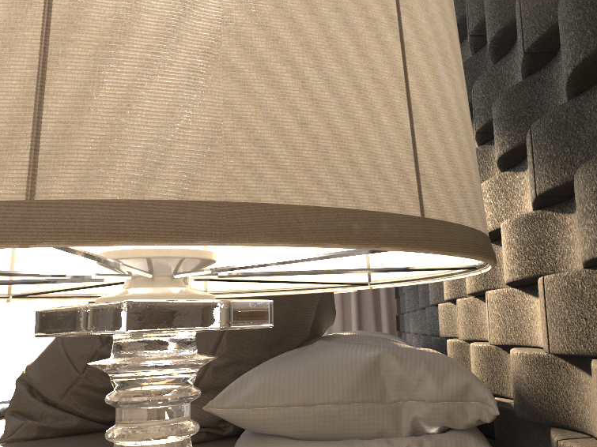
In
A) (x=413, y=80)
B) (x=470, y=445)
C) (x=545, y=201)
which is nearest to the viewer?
(x=413, y=80)

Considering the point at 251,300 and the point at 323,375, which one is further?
the point at 323,375

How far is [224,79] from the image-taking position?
299mm

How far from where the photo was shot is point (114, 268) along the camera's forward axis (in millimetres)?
486

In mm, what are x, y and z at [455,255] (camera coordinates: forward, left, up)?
(355, -81, -17)

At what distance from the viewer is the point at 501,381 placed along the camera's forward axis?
129 cm

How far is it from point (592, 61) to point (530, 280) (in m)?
0.41

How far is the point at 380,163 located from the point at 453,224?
0.06 metres

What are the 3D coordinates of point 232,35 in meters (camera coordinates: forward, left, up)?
(0.30, 0.03, 0.08)

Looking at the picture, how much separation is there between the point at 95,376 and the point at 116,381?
4.32ft

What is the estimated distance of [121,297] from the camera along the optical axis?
1.52 feet

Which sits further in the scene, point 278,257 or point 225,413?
point 225,413

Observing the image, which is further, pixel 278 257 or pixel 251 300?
pixel 278 257

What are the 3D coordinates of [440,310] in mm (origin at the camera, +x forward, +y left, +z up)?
(2012, -412, -256)

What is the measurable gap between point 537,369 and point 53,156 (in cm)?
83

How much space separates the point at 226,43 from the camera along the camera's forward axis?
1.00 feet

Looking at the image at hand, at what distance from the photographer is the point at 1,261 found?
25.9 inches

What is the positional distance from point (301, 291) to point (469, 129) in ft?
1.07

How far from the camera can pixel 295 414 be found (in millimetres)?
1151

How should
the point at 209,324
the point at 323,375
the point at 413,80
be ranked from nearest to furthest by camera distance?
the point at 413,80, the point at 209,324, the point at 323,375

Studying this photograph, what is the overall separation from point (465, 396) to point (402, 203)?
34.5 inches

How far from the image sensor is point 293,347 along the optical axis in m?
1.58

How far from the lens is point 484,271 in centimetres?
49
